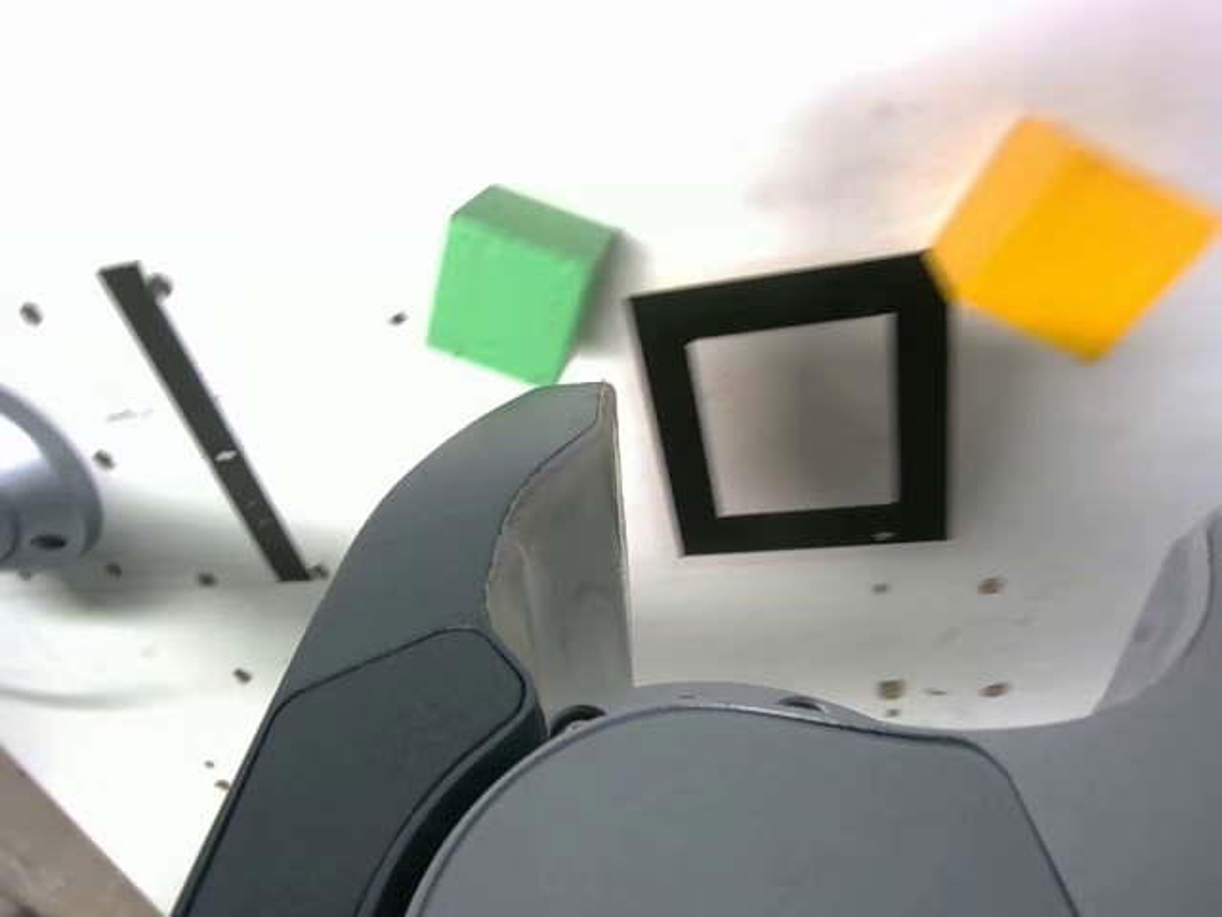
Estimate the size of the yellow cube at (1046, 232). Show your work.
True span: about 5.3 cm
Edges: (970, 191), (1159, 293)
Span in the image = sqrt((1159 - 970)^2 + (293 - 191)^2) = 215 px
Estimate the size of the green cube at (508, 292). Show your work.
True span: about 5.0 cm
Edges: (483, 363), (542, 203)
Span in the image = sqrt((542 - 483)^2 + (363 - 203)^2) = 171 px
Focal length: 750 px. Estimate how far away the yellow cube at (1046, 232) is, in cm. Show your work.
Distance = focal length * true span / span in the image = 750 * 5.3 / 215 = 18.5 cm
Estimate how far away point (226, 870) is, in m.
0.058
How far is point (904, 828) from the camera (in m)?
0.052
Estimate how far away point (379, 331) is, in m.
0.260
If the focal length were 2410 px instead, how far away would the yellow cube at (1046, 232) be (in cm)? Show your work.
Distance = focal length * true span / span in the image = 2410 * 5.3 / 215 = 59.4 cm
